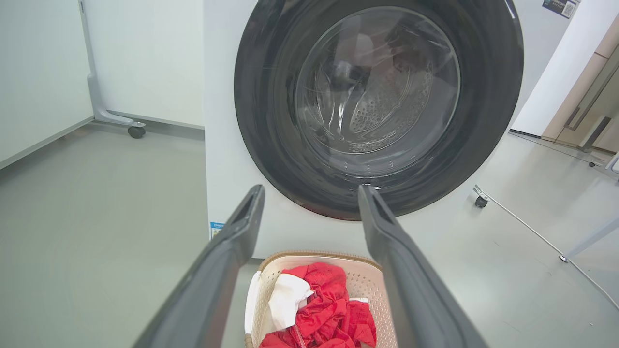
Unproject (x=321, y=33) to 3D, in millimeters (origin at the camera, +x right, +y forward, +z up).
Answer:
(18, 367, 239)

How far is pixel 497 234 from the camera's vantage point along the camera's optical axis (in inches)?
43.12

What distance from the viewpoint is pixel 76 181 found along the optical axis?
810 mm

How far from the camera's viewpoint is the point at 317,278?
1.683 ft

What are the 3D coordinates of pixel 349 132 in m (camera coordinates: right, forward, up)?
(0.082, 0.498, 0.113)

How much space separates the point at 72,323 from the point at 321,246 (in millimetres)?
570

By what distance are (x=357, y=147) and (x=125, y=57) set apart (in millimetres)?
1175

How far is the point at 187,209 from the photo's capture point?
819 millimetres

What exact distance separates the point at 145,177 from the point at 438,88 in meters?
1.010

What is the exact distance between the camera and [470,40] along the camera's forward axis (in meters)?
0.369

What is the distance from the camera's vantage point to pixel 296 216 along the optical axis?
1.898 feet

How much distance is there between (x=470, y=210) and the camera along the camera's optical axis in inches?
48.19

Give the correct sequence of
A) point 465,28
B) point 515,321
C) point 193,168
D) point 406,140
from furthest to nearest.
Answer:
point 193,168, point 515,321, point 406,140, point 465,28

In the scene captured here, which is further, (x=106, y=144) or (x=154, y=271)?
(x=106, y=144)

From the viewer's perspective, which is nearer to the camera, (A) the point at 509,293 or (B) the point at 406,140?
(B) the point at 406,140

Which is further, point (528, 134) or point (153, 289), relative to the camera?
point (528, 134)

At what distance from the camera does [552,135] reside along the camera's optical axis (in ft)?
11.001

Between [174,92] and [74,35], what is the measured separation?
1.363 ft

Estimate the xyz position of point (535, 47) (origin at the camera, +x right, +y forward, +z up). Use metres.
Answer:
(0.392, 0.391, 0.242)

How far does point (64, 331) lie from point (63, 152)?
0.826m

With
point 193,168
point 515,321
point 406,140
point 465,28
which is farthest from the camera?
point 193,168

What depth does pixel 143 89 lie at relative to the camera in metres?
1.113

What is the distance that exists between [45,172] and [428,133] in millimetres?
1241
